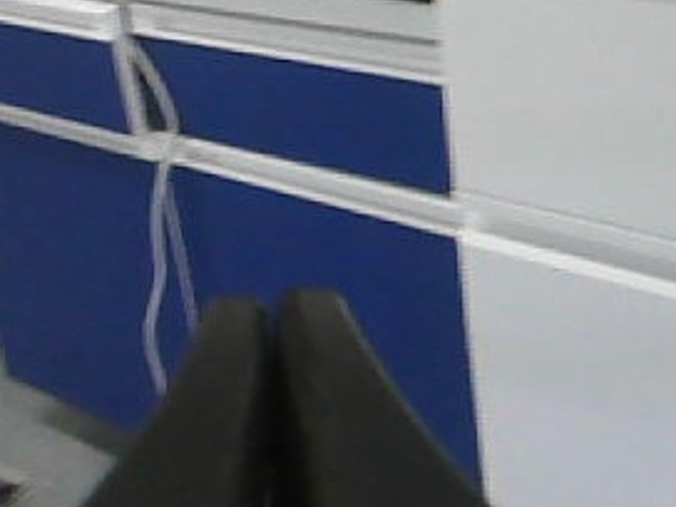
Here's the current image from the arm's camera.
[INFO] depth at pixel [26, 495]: 65 inches
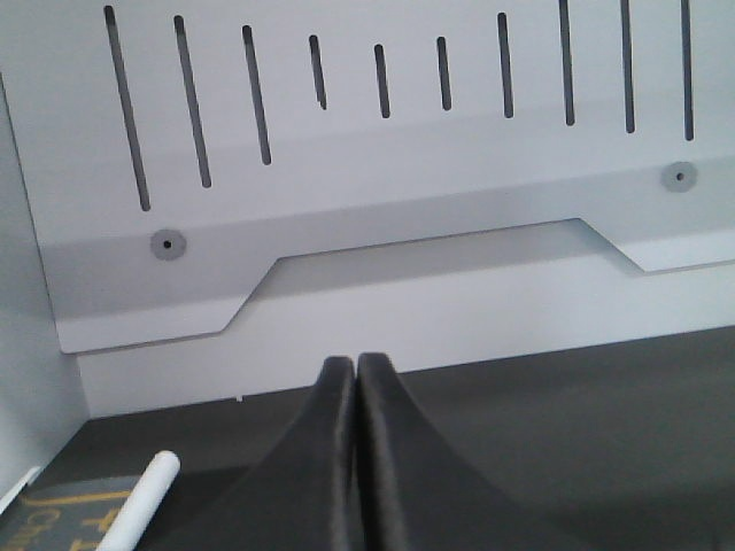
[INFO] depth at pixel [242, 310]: 37 inches
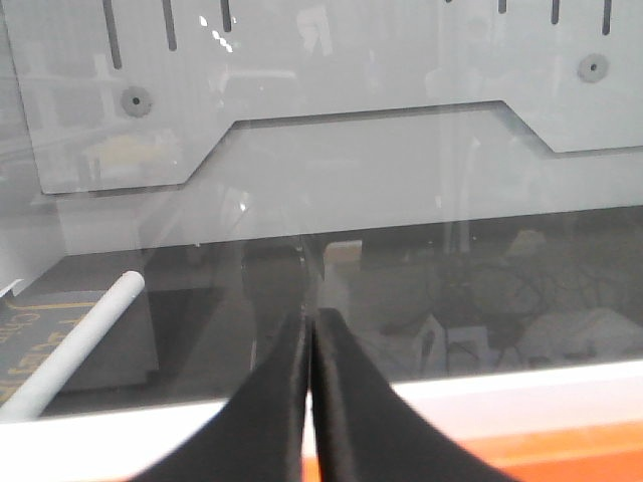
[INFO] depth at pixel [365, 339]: 23 inches
